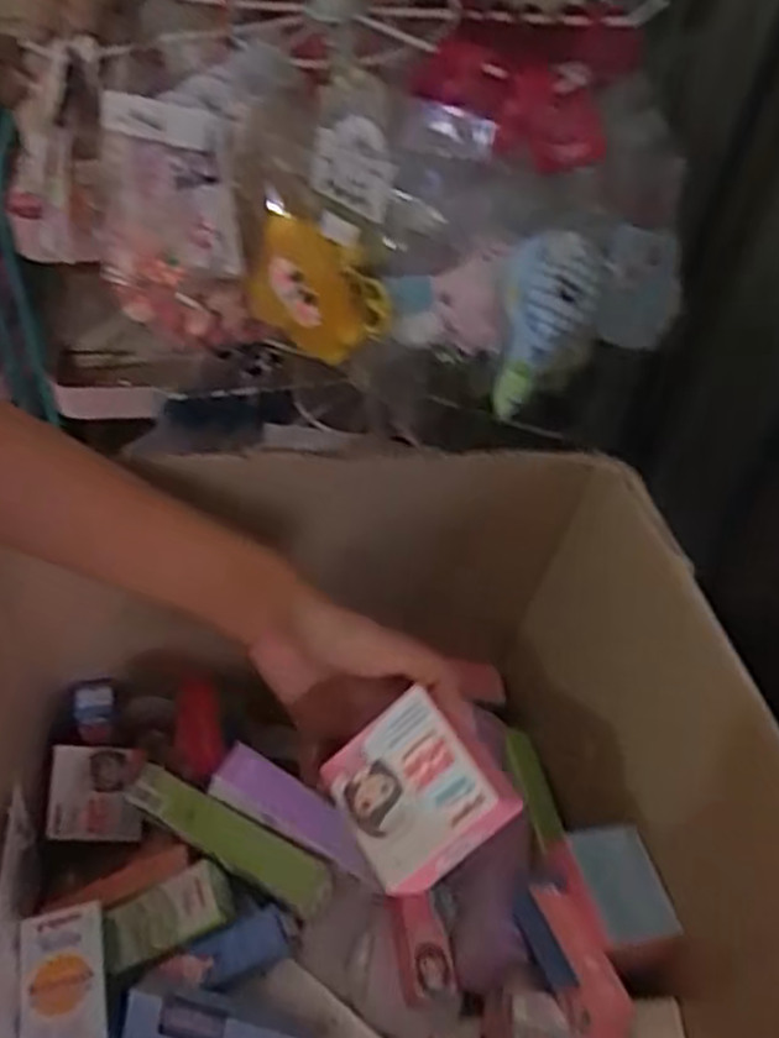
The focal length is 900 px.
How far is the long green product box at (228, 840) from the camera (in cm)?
50.8
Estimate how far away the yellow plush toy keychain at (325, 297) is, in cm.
50.5
